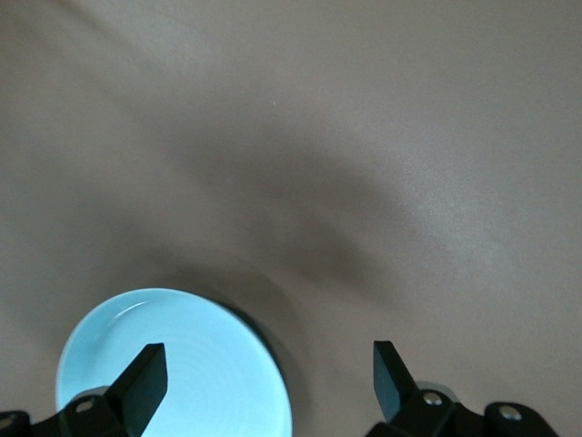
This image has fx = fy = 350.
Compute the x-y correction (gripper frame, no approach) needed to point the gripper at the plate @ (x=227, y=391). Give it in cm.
3.6cm left, then 7.4cm down
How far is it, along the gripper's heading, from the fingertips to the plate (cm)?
approximately 8.1cm
